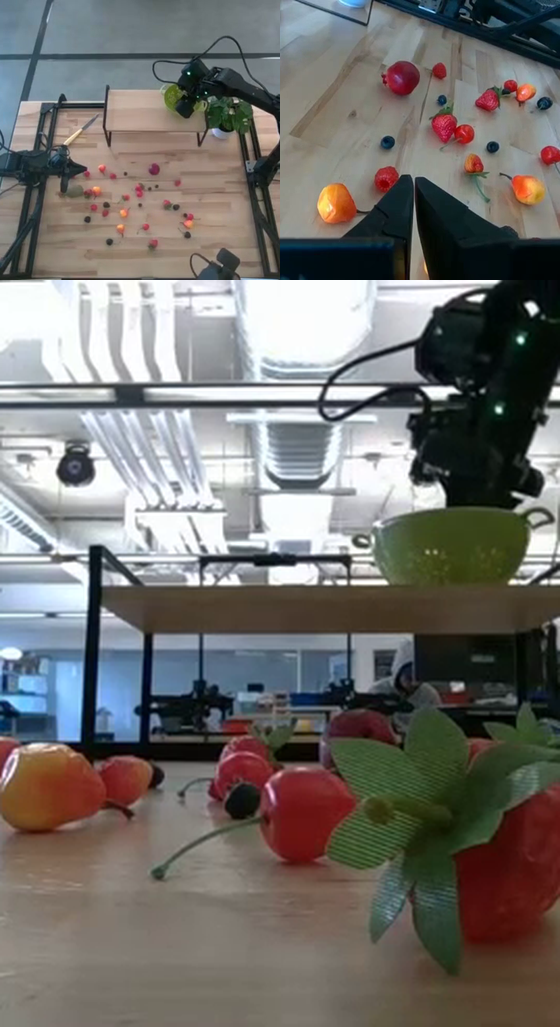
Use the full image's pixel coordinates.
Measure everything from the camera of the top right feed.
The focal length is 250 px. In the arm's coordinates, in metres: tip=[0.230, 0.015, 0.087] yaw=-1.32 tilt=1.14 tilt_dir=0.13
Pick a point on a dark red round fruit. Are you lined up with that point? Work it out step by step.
Dark red round fruit: pixel (402, 78)
Spot straight below the gripper: (364, 276)
Gap right in the picture: about 0.030 m
Gap up in the picture: about 0.254 m
Picture right, in the arm's axes = (cos(yaw), sin(yaw)) = (cos(-1.32), sin(-1.32)) = (0.248, -0.969)
Picture up, in the arm's axes = (-sin(yaw), cos(yaw)) = (0.969, 0.248)
Move = gap right * picture right + gap up * picture up = 0.030 * (0.248, -0.969) + 0.254 * (0.969, 0.248) = (0.254, 0.034) m
Goal = tip + move = (0.230, 0.015) + (0.254, 0.034) = (0.484, 0.049) m
Distance to move = sqrt(0.254^2 + 0.034^2) = 0.256 m
Lined up (within 0.02 m)? 0.256 >= 0.02, so no
